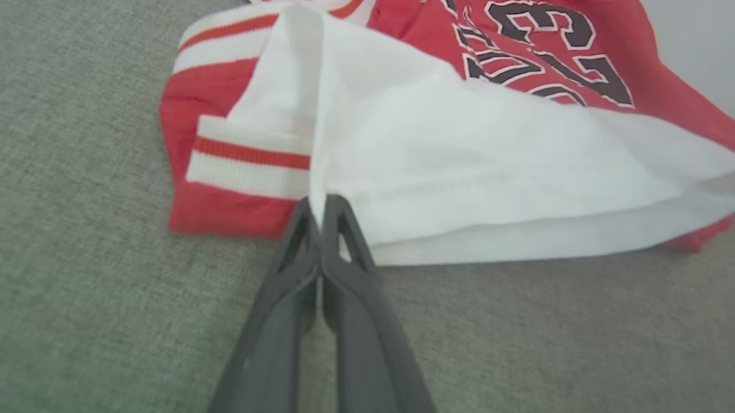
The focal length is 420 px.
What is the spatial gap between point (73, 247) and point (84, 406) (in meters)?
0.04

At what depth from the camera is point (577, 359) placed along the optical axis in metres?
0.14

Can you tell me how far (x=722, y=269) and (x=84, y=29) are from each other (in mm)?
286

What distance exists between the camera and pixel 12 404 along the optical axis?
72 millimetres

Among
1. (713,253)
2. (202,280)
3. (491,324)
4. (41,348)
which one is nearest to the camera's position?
(41,348)

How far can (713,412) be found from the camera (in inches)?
6.16

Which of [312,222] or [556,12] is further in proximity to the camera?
[556,12]

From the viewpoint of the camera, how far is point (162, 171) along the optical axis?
0.11 m

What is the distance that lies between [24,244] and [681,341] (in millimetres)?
215

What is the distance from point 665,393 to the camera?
15.1 cm

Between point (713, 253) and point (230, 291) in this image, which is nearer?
point (230, 291)

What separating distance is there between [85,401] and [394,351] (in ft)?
0.21

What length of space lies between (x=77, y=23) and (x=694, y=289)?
25.9 cm

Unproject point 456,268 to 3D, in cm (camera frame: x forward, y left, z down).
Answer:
(13.7, -2.8, 1.9)

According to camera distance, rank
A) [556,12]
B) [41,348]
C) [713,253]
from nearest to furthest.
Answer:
[41,348] < [713,253] < [556,12]

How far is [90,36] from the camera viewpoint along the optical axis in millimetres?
123

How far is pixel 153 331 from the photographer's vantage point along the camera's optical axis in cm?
9.0

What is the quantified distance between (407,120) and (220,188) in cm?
5.6

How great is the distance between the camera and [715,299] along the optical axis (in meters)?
0.19

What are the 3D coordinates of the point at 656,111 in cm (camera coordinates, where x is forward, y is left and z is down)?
(26.8, -17.3, -5.7)

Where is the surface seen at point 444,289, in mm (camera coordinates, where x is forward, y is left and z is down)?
(131, -23, 25)

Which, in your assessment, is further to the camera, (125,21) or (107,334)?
(125,21)

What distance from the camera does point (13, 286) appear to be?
0.08 m
